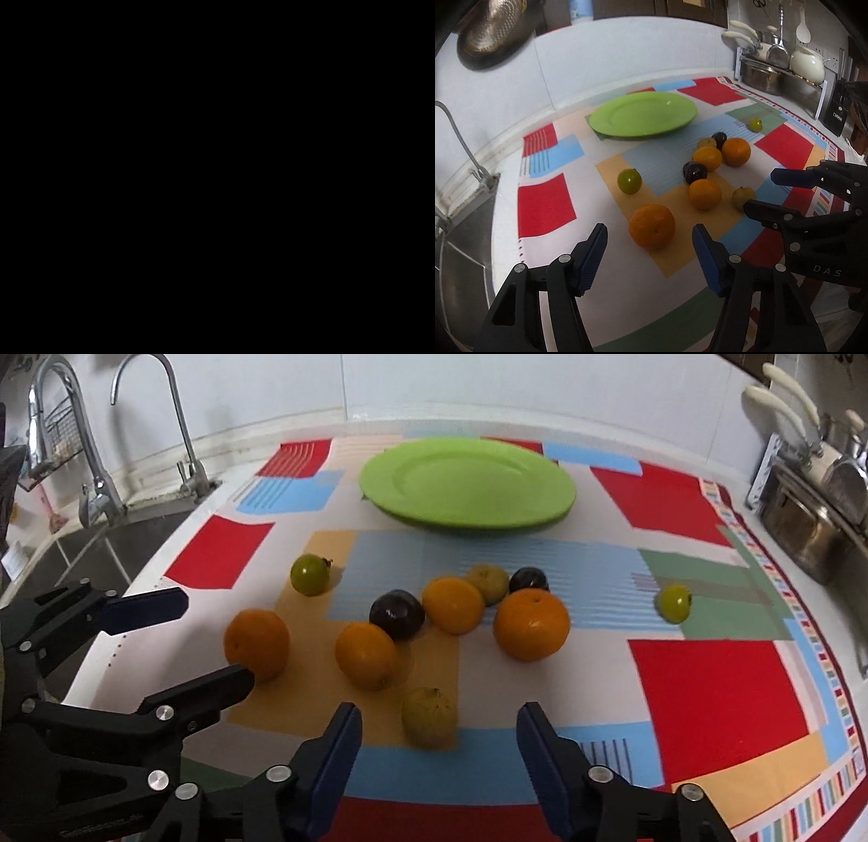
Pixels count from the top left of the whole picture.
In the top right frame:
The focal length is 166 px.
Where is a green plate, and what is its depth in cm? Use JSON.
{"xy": [644, 113], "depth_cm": 32.6}
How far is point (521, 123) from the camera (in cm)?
30.3
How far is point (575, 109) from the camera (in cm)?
35.9
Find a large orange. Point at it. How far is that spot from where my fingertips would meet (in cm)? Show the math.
Where the fingertips would meet: at (649, 227), depth ≈ 13.1 cm
Large orange: at (651, 226), depth ≈ 12.7 cm
Ahead = object depth − fingertip depth = 12.7 − 13.1 = -0.4 cm
Right of the fingertips ≈ 0.2 cm
Down from the fingertips ≈ -0.1 cm
Straight-line distance = √(ahead² + right² + down²) = √((-0.4)² + 0.2² + (-0.1)²) = 0.5 cm
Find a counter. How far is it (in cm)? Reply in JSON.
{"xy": [624, 284], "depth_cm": 12.6}
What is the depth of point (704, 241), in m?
0.092
